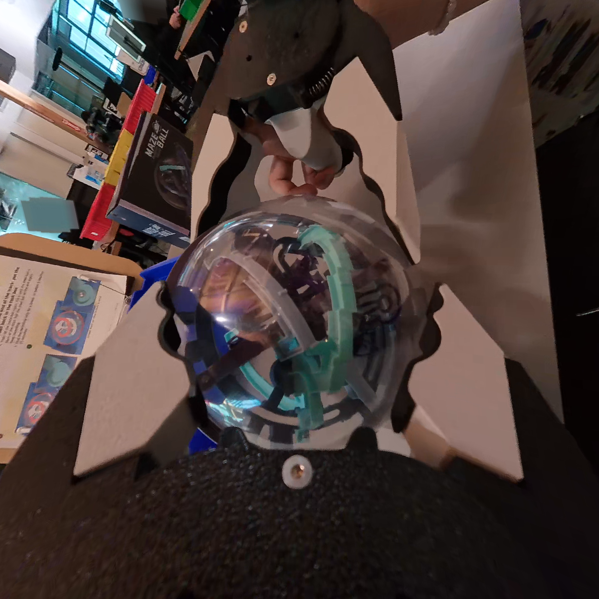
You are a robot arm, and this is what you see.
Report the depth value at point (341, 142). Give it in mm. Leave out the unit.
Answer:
139
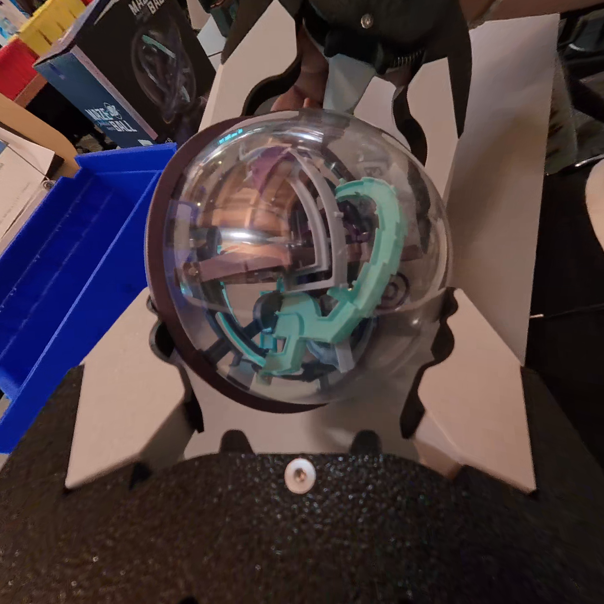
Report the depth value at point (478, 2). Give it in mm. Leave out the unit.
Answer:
184
